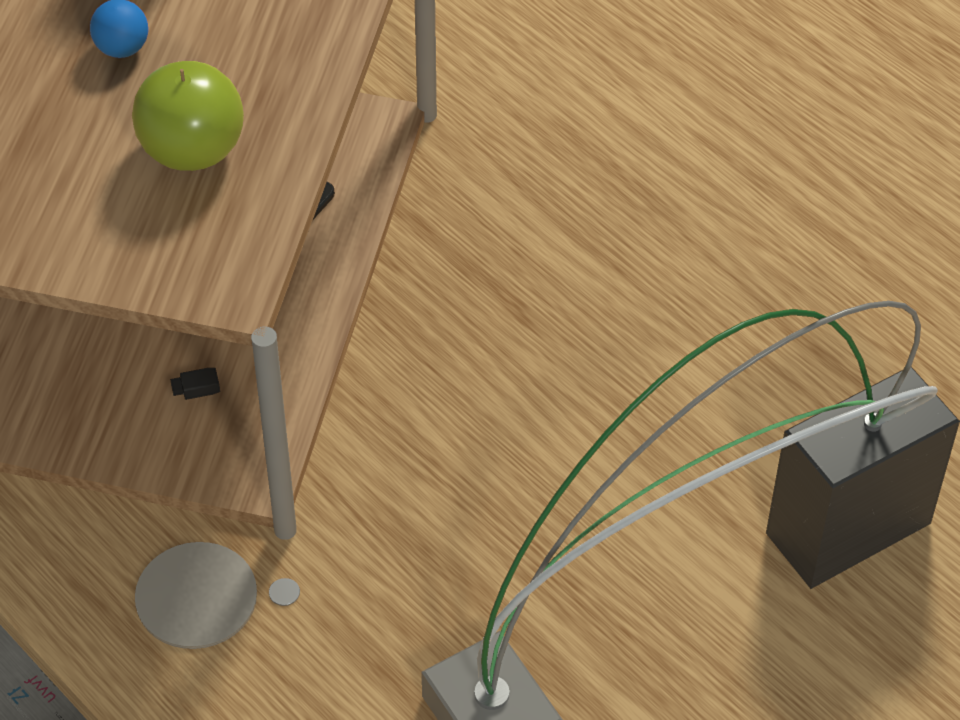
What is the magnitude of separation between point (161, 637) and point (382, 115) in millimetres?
533

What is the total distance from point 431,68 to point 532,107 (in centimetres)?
11.0

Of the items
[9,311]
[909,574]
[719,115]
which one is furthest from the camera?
[719,115]

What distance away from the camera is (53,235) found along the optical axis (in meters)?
1.683

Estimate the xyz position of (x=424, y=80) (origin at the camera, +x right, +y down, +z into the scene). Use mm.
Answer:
(-47, -237, 2034)

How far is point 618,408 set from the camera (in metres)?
1.893

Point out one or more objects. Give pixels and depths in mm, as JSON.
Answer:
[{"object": "ball", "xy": [119, 28], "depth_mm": 1754}, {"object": "coin", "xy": [284, 592], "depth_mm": 1787}]

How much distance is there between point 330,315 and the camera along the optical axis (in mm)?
1930

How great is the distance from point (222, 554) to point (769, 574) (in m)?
0.411

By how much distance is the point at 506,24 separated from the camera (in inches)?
84.53

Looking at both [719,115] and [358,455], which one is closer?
[358,455]

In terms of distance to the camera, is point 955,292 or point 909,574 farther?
point 955,292

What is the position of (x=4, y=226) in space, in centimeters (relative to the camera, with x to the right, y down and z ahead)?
(-33.4, -9.4, 168.8)

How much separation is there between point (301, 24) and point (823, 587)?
22.69 inches

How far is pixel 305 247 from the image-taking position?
1.973 m

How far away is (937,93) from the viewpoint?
209.9 centimetres

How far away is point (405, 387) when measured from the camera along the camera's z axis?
1904 mm

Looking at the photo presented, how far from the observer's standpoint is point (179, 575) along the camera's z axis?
5.884ft
